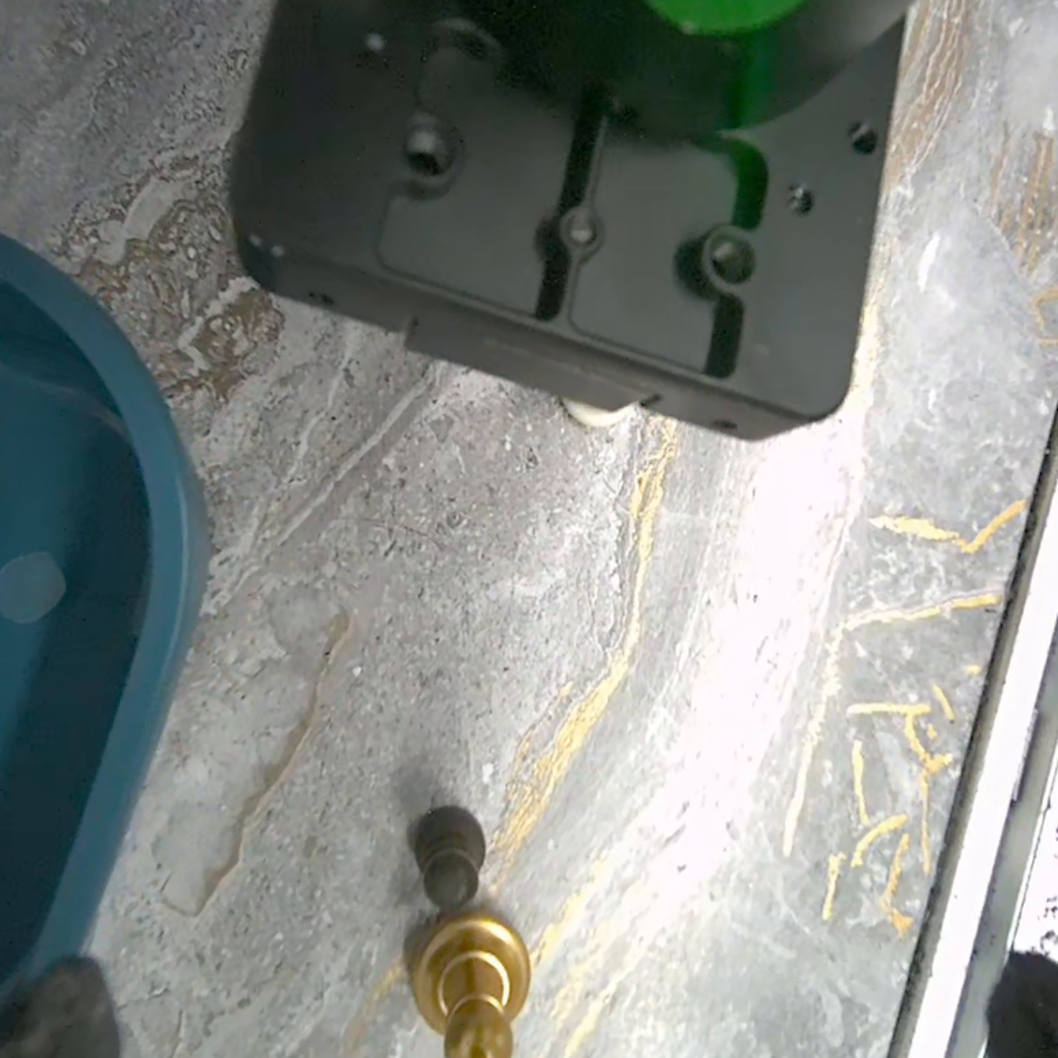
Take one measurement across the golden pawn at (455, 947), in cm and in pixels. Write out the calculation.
Actual span ≈ 2.4 cm
Opposite edges: (414, 947), (526, 947)
Apparent span = 526 - 414 = 112 px
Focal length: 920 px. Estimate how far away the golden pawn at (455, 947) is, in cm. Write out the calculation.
Distance from the camera = focal length · actual span / apparent span = 920 · 2.4 / 112 = 19.7 cm
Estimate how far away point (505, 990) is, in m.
0.191
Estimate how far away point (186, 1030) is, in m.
0.195
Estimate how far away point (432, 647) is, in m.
0.205
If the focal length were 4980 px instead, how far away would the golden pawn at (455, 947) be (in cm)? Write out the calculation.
Distance from the camera = focal length · actual span / apparent span = 4980 · 2.4 / 112 = 106.7 cm
